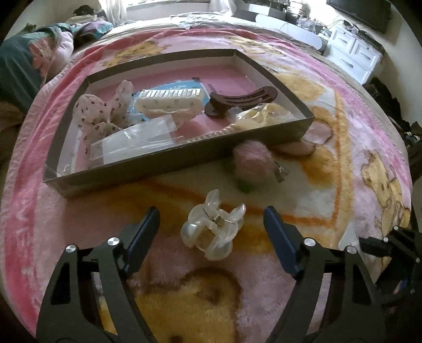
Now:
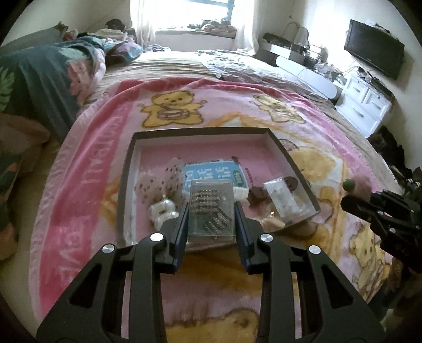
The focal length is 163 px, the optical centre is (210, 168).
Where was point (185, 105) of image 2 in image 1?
[147, 51]
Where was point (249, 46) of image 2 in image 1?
[226, 8]
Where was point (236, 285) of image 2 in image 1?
hidden
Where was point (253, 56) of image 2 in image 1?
[231, 16]
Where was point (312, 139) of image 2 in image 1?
[294, 68]
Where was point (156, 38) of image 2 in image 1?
[127, 15]
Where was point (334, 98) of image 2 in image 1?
[319, 49]
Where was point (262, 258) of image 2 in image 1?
on the gripper
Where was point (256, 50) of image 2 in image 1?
[233, 10]
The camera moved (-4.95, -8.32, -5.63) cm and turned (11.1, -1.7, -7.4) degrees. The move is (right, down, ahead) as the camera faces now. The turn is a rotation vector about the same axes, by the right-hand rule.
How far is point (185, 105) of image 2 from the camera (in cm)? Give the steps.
In image 1: (147, 51)
Lens distortion: too large to triangulate
Estimated depth ≈ 45.6 cm
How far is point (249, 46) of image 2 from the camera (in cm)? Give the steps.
In image 1: (226, 8)
Lens distortion: too large to triangulate
Estimated depth ≈ 206.6 cm
